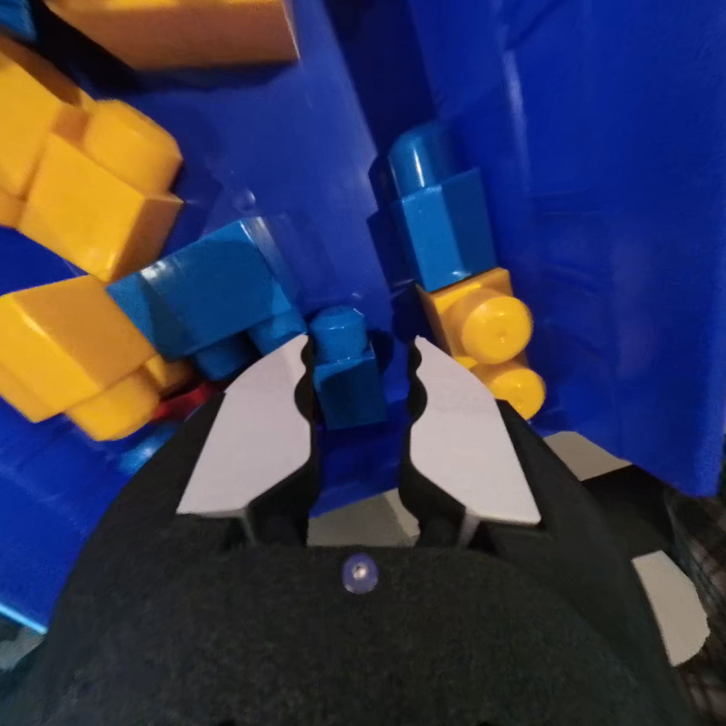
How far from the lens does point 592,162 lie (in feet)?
0.24

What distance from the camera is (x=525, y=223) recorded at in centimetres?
10.5

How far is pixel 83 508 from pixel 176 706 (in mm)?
122

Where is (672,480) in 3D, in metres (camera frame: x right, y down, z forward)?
(0.098, 0.037, 0.097)

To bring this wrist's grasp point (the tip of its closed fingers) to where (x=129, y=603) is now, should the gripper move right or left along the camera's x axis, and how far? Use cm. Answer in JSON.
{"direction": "left", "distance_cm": 3.6}

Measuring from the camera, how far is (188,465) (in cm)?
7.0

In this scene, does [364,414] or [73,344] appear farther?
[364,414]

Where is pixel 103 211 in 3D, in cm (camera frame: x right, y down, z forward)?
(-9.4, -5.5, 11.0)

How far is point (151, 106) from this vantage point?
0.401 ft

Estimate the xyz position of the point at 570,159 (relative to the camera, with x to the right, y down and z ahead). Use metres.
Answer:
(0.055, -0.053, 0.080)

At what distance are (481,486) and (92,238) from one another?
0.15 m

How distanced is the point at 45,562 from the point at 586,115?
20.9 centimetres

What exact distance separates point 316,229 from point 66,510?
0.498 feet

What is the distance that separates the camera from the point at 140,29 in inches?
3.66

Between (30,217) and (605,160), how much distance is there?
180mm

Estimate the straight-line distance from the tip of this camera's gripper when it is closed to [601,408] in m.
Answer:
0.10

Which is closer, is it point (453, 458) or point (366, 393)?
point (453, 458)

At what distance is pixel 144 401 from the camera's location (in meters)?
0.12

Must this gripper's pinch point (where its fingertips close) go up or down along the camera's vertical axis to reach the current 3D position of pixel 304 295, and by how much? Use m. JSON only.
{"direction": "up", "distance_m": 0.025}

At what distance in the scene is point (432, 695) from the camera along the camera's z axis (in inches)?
1.51

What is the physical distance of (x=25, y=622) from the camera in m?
0.10

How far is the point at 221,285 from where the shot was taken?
0.400 feet

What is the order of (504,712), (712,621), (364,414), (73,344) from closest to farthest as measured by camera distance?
(504,712) → (73,344) → (364,414) → (712,621)

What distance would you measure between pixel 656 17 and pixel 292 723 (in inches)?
4.74

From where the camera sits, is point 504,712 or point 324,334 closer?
point 504,712

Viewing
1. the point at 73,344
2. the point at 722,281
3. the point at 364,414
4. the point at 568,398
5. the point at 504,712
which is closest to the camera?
the point at 504,712

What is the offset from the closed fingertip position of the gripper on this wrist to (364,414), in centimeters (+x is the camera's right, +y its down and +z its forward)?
(0.2, 3.6, 1.3)
